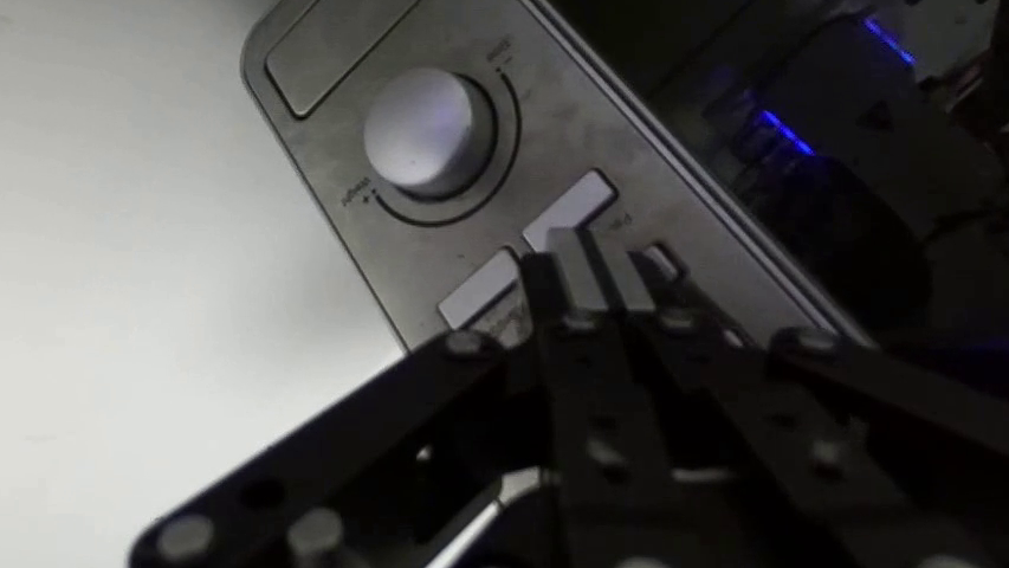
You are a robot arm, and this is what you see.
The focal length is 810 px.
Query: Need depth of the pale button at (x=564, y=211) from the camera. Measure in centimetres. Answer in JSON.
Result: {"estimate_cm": 18}
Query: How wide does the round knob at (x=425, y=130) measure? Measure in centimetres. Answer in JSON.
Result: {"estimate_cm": 3}
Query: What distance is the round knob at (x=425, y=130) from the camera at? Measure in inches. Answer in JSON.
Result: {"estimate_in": 8}
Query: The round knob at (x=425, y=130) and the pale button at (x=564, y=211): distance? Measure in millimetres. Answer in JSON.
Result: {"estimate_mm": 38}
